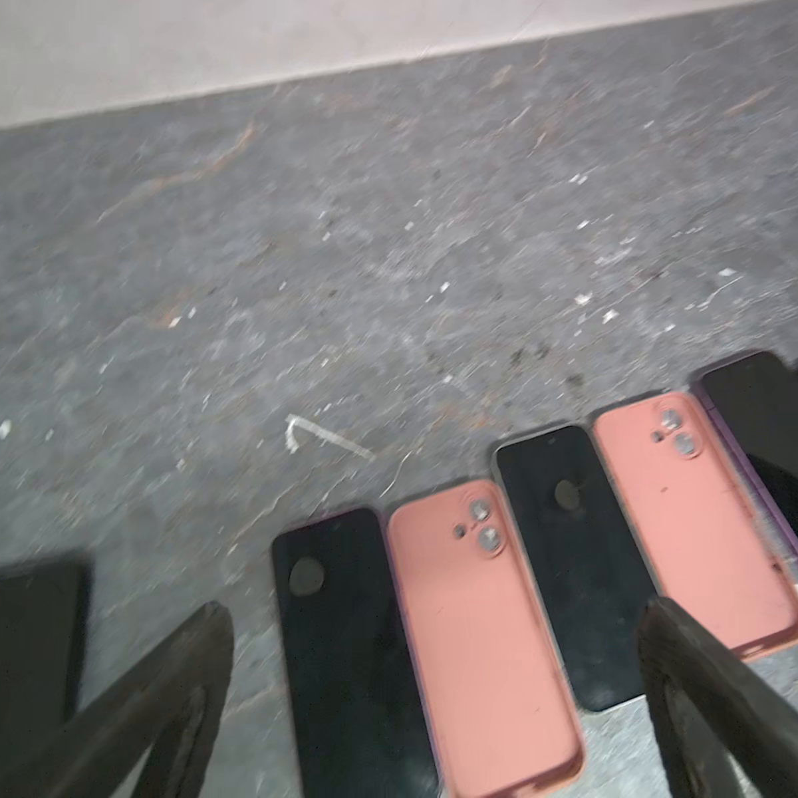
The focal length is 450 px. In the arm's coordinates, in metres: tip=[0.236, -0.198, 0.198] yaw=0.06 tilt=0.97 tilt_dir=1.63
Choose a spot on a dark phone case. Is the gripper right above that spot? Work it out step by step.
Dark phone case: pixel (13, 636)
Spot straight below the gripper: (430, 640)
Gap right in the picture ≈ -0.237 m
Gap up in the picture ≈ 0.003 m
Picture right, in the arm's axes = (cos(yaw), sin(yaw)) = (cos(0.06), sin(0.06)) = (0.998, 0.060)
Picture up, in the arm's axes = (-sin(yaw), cos(yaw)) = (-0.060, 0.998)
Move = gap right · picture right + gap up · picture up = -0.237 · (0.998, 0.060) + 0.003 · (-0.060, 0.998) = (-0.237, -0.011) m
Target = tip + move = (0.236, -0.198) + (-0.237, -0.011) = (-0.001, -0.209) m
Distance to move = √((-0.237)² + (-0.011)²) = 0.237 m
Lined up (within 0.02 m)? 0.237 ≥ 0.02, so no
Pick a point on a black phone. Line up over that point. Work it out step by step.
Black phone: pixel (590, 569)
Spot straight below the gripper: (430, 640)
Gap right in the picture ≈ 0.096 m
Gap up in the picture ≈ 0.035 m
Picture right, in the arm's axes = (cos(yaw), sin(yaw)) = (cos(0.06), sin(0.06)) = (0.998, 0.060)
Picture up, in the arm's axes = (-sin(yaw), cos(yaw)) = (-0.060, 0.998)
Move = gap right · picture right + gap up · picture up = 0.096 · (0.998, 0.060) + 0.035 · (-0.060, 0.998) = (0.094, 0.041) m
Target = tip + move = (0.236, -0.198) + (0.094, 0.041) = (0.330, -0.157) m
Distance to move = √(0.094² + 0.041²) = 0.103 m
Already lined up (within 0.02 m)? 0.103 ≥ 0.02, so no
